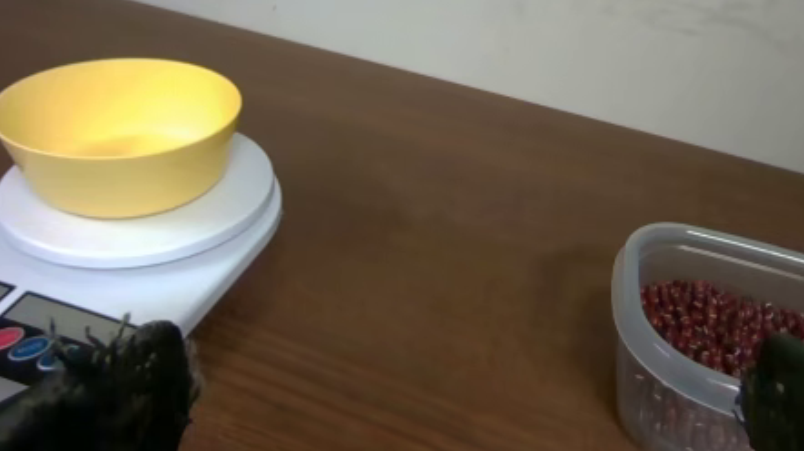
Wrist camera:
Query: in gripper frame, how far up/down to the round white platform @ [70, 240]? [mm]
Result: down by 95 millimeters
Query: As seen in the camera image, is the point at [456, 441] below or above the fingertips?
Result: below
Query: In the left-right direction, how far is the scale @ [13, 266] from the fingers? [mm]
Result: left by 228 millimeters
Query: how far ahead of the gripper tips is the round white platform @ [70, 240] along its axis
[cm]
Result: approximately 17.1 centimeters
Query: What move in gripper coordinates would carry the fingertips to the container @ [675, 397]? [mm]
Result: right by 84 millimeters, down by 130 millimeters, forward by 109 millimeters
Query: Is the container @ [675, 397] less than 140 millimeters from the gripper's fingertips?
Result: no
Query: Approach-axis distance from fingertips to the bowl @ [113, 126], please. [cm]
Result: approximately 26.3 centimeters
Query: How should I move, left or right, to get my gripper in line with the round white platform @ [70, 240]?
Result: left
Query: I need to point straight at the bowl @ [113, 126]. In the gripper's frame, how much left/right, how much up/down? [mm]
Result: left by 227 millimeters, down by 72 millimeters
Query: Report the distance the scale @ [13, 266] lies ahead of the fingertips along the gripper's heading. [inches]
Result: approximately 6.4 inches
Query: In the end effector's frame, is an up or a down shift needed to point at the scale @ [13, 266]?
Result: down
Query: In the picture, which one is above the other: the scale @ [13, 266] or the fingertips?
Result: the scale @ [13, 266]
